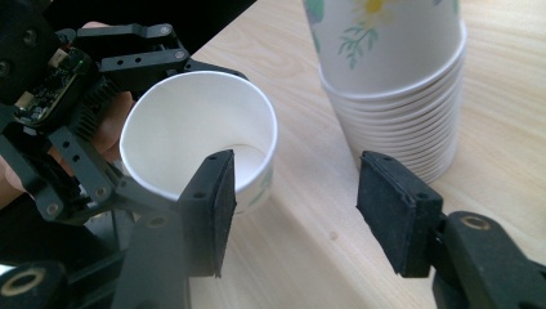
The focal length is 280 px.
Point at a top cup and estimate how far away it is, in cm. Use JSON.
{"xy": [388, 41], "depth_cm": 11.0}
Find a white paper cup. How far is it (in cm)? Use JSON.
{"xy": [204, 113], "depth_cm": 15.9}
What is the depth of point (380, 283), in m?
0.172
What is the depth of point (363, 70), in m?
0.123
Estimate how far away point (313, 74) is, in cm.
31.2
